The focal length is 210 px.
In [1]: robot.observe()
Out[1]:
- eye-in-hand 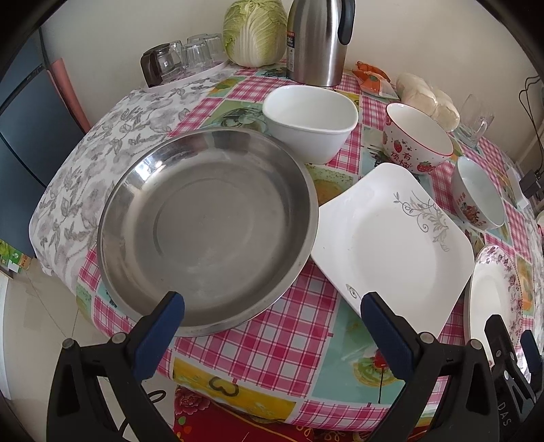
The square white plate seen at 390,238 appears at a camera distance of 192 millimeters.
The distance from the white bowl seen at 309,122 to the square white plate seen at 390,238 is 195 millimeters.
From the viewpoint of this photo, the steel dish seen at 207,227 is 206 millimeters away.
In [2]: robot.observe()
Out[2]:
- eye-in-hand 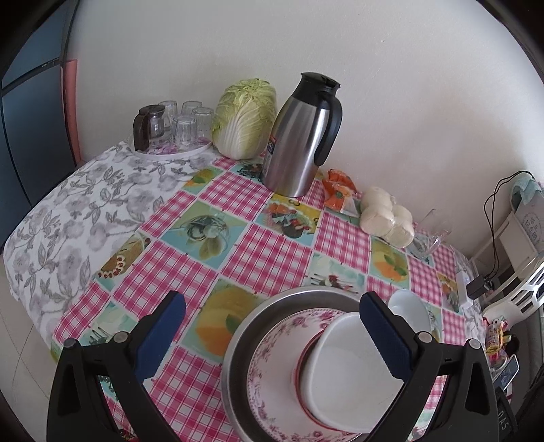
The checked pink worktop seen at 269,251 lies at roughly 353 millimeters from the camera.
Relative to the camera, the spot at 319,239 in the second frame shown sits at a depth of 398 millimeters.
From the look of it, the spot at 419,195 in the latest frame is 536 millimeters from the camera.
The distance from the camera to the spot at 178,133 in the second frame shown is 443 millimeters.
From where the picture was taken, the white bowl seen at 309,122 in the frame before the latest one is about 268 millimeters away.
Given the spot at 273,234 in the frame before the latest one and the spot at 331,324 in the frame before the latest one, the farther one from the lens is the spot at 273,234 in the frame before the latest one.
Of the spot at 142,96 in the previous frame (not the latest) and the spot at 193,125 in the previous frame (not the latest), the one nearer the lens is the spot at 193,125 in the previous frame (not the latest).
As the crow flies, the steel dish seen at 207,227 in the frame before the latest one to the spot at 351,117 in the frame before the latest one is 206 millimeters.
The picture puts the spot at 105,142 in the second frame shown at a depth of 799 millimeters.
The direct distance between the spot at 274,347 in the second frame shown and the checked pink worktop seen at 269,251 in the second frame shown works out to 171 millimeters.
